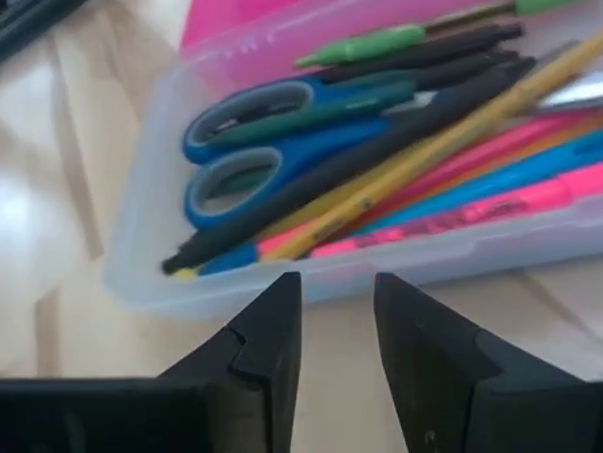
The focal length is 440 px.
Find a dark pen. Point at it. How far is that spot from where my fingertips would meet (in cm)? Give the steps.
Where the fingertips would meet: at (339, 288), depth ~ 10.9 cm
Dark pen: at (378, 144), depth ~ 15.1 cm
Ahead = object depth - fingertip depth = 15.1 - 10.9 = 4.2 cm
Right of the fingertips ~ 1.8 cm
Down from the fingertips ~ -4.3 cm
Straight-line distance = sqrt(ahead**2 + right**2 + down**2) = sqrt(4.2**2 + 1.8**2 + (-4.3)**2) = 6.3 cm
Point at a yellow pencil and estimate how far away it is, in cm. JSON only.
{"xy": [497, 105], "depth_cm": 14.4}
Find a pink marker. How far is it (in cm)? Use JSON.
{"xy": [564, 184], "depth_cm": 12.6}
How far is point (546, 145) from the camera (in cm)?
14.0
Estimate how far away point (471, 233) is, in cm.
12.1
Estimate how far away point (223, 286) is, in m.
0.141
